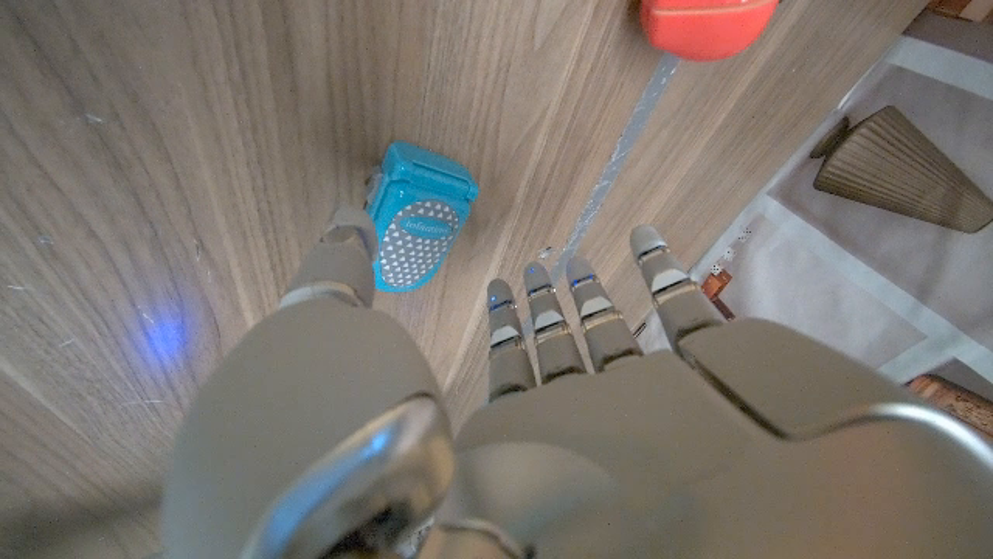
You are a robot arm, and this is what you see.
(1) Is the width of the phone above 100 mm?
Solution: no
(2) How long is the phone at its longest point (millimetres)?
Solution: ~80 mm
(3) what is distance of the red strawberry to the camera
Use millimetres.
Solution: ~158 mm
